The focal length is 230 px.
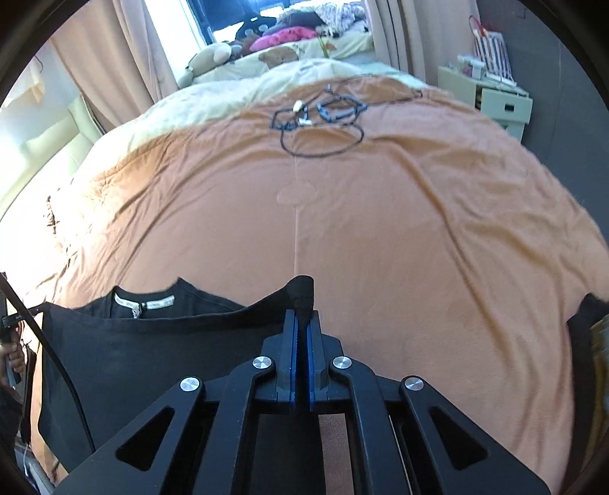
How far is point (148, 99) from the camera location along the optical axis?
92.2 centimetres

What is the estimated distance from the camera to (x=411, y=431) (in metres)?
0.046

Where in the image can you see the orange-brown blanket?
(381, 229)

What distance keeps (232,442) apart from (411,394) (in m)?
0.052

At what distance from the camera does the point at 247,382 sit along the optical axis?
0.208ft

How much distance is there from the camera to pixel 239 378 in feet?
0.214

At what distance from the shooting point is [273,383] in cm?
6.9

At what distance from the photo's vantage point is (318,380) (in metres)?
0.069

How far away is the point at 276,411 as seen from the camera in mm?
63

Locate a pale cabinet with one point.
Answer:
[495, 99]

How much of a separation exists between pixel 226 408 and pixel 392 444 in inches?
1.71

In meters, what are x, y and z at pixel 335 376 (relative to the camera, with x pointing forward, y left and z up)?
(0.070, -0.012, -0.040)

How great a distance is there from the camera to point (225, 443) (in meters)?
0.039

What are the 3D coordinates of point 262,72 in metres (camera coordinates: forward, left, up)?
(0.945, 0.196, 0.968)

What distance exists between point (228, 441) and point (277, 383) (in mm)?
30
